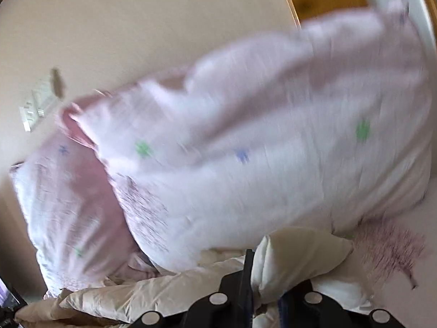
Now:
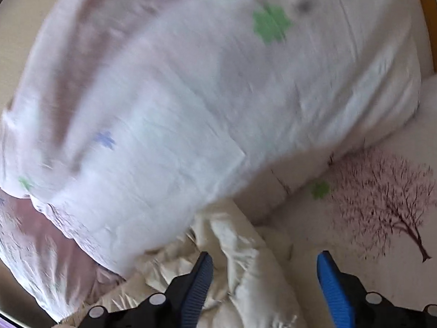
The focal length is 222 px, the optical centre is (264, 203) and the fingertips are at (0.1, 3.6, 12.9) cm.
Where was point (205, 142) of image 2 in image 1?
[307, 183]
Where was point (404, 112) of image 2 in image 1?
[413, 197]
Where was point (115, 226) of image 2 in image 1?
[197, 218]
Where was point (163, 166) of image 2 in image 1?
[274, 188]
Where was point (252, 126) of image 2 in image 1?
[334, 183]
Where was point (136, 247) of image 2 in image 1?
[204, 242]
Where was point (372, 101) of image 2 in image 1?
[396, 186]
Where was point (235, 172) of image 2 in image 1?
[312, 208]
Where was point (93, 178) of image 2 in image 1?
[209, 176]
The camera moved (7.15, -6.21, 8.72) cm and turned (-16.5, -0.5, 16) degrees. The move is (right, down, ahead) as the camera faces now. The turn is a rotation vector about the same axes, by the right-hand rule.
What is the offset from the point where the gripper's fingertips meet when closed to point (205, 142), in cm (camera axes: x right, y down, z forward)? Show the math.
Match in image 1: (307, 183)
Lens distortion: small
Without the rotation = (307, 183) rotated by (16.5, 0.5, -16) degrees = (295, 103)
Shift in x = 295 - 205 = 90 px
Pixels from centre = 295 - 264 = 31 px
Depth = (focal length * move right - pixels from centre * move ahead) / shift = (222 * 7.15 - 31 * 8.72) / 90 = (1587.3 - 270.32) / 90 = 1316.98 / 90 = 14.6 cm
Right of the camera: about -4.2 cm
Down from the camera: about -4.3 cm
Offset = (right, down, depth) - fingertips = (-4.2, -4.3, 14.6) - (0.1, 3.6, 12.9) = (-4.3, -7.9, 1.7) cm
Between the fingers? no
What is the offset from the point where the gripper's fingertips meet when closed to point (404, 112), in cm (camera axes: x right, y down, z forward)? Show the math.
Match in image 1: (413, 197)
Lens distortion: too large to triangulate
Estimated depth: about 20.1 cm
Right of the camera: about 16.0 cm
Down from the camera: about -10.5 cm
Offset = (right, down, depth) - fingertips = (16.0, -10.5, 20.1) - (0.1, 3.6, 12.9) = (15.9, -14.1, 7.2) cm
Between the fingers? no
